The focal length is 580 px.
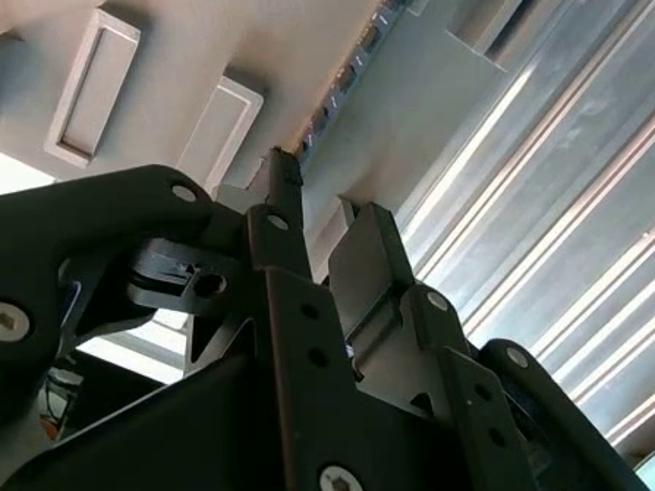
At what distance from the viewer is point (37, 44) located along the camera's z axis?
7.93 inches

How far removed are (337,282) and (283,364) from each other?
0.265 feet

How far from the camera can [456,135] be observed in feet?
0.783

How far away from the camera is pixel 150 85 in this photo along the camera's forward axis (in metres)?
0.212

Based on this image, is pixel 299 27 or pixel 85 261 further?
pixel 299 27

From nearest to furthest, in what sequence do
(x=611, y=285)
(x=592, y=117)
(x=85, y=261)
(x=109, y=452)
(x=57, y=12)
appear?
1. (x=109, y=452)
2. (x=85, y=261)
3. (x=57, y=12)
4. (x=592, y=117)
5. (x=611, y=285)

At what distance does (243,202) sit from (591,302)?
213 mm

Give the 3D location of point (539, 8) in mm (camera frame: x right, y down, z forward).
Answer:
(67, -75, 187)

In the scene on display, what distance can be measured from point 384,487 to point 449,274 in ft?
0.667

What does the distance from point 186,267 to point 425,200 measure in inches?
6.33

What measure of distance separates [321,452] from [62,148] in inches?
7.17

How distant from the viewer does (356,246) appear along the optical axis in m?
0.158

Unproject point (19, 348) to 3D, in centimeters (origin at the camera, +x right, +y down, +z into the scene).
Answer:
(-3.6, 1.2, 6.6)

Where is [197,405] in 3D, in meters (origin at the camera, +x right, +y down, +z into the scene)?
(-0.017, 0.021, 0.074)

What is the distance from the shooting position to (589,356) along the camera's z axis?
30.4 cm

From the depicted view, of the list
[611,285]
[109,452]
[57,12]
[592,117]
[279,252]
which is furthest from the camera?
[611,285]

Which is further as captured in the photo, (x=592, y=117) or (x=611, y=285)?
(x=611, y=285)

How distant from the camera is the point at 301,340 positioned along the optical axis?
8.5 cm

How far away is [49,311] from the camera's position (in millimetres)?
73

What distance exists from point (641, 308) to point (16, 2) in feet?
0.981

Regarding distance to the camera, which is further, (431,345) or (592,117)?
(592,117)

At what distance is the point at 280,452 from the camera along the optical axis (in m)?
0.067

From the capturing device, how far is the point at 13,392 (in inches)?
2.55
